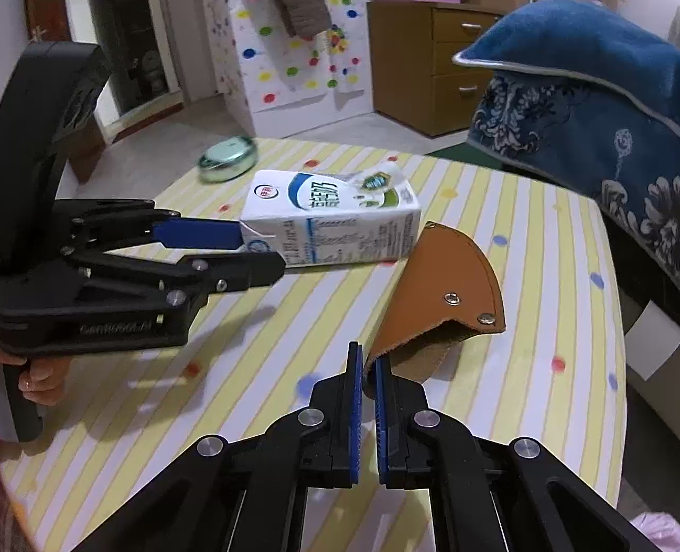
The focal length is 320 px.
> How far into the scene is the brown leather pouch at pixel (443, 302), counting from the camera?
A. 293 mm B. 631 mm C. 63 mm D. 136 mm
D.
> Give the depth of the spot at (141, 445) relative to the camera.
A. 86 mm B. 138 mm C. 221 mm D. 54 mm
B.
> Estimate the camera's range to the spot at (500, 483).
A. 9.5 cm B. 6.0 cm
B.
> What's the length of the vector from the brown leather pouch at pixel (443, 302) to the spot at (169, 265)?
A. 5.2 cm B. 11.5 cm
B.
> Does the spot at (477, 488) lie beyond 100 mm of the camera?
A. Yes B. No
B.
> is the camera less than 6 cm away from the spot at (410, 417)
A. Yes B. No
B.
